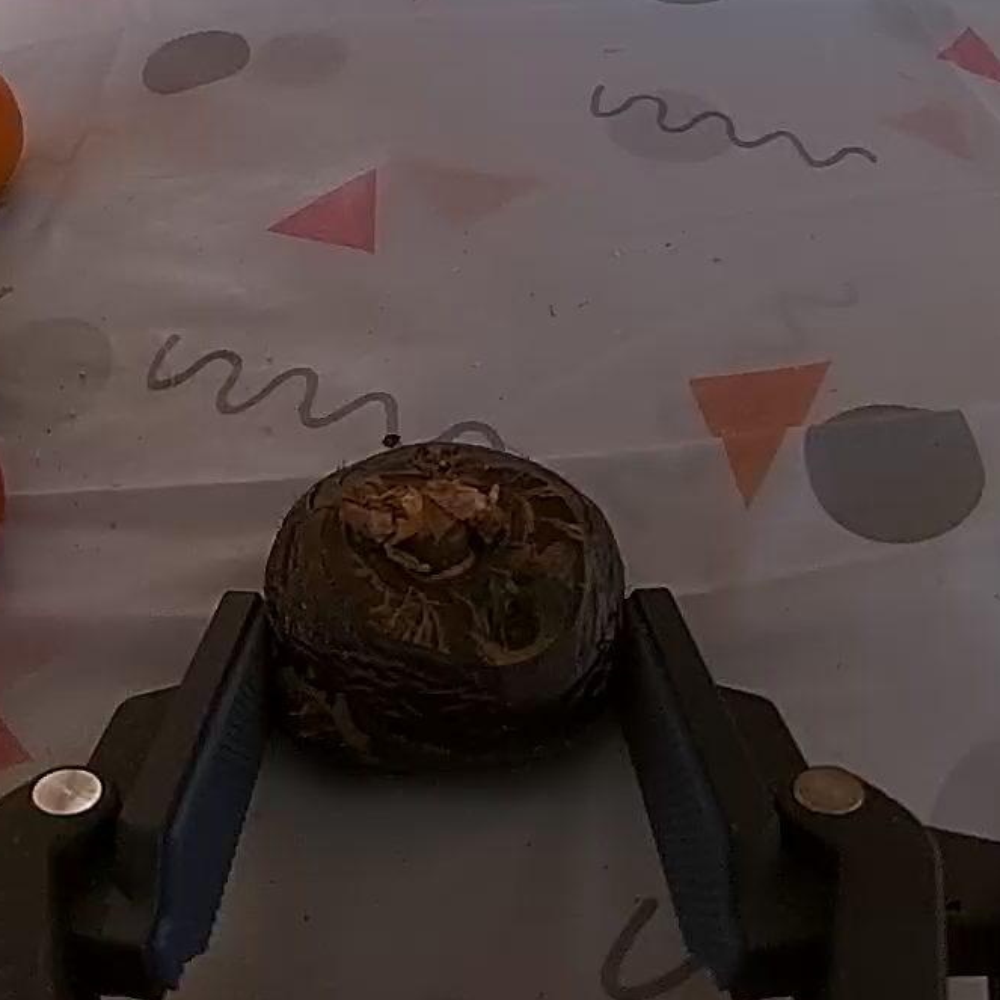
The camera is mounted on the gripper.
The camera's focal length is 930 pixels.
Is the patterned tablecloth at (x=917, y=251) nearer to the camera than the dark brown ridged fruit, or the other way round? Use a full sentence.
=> In the depth comparison of the dark brown ridged fruit and the patterned tablecloth, the closer one is the dark brown ridged fruit.
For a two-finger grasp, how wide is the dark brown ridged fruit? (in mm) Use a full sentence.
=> Edge to edge, the dark brown ridged fruit spans 44 millimeters.
